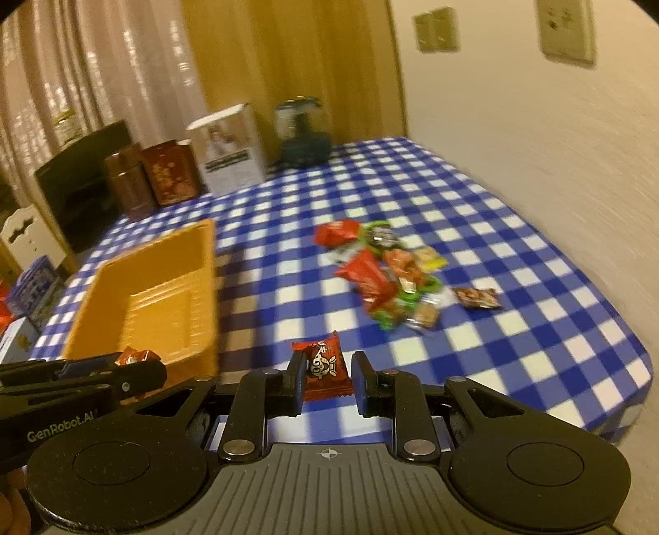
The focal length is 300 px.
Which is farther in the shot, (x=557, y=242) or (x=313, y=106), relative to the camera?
(x=313, y=106)

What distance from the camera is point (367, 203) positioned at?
502mm

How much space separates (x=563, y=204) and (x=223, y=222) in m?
0.57

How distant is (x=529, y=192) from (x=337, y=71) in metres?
0.57

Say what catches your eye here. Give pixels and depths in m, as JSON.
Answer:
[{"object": "single small packet", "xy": [477, 297], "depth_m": 0.283}, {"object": "orange tray", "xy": [206, 287], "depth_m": 0.295}]

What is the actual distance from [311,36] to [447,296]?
0.70 meters

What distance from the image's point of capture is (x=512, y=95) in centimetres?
31.6

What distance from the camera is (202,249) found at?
17.22 inches

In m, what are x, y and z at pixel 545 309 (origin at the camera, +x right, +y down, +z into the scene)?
(0.226, 0.026, 0.263)

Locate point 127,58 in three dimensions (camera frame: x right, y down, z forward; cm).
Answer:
(-106.5, -120.4, 103.3)

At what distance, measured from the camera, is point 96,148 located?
703 mm

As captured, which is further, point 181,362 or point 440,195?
point 440,195

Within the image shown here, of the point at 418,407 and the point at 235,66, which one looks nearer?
the point at 418,407

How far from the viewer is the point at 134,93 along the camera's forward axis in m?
1.18

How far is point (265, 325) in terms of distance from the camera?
32.9 cm

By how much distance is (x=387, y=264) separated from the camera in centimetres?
33.4

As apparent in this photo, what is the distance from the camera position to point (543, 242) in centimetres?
34.0

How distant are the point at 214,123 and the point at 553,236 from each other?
66.4 centimetres
